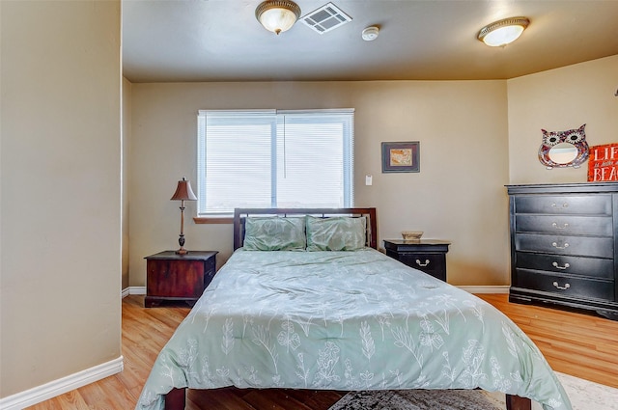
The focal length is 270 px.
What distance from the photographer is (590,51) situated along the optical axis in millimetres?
2742

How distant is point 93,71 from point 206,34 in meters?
1.03

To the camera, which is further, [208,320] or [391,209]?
[391,209]

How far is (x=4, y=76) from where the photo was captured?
4.79 ft

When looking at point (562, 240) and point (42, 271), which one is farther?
point (562, 240)

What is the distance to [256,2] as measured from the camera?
6.61ft

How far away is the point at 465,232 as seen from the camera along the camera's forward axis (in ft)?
11.1

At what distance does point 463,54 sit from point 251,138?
2447 millimetres

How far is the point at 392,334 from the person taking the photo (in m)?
1.17

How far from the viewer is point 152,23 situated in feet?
7.36

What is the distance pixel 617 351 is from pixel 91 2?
4.34 metres

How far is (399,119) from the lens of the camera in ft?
11.1

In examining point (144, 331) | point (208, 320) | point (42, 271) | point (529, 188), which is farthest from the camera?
point (529, 188)

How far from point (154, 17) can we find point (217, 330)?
2.41 meters

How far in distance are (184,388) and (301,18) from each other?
99.5 inches

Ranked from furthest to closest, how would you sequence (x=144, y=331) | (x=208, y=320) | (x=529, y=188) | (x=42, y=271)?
1. (x=529, y=188)
2. (x=144, y=331)
3. (x=42, y=271)
4. (x=208, y=320)

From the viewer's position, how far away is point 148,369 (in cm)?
179

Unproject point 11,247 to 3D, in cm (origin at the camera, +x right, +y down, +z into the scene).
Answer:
(-161, 23, 148)

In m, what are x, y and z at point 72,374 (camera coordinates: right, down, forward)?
(-1.41, 1.01, 1.63)

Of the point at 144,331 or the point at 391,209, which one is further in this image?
the point at 391,209

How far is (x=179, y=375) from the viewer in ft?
3.69

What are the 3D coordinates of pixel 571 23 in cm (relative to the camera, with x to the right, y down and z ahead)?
(218, -151, 228)

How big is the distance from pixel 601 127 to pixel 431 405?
11.2ft
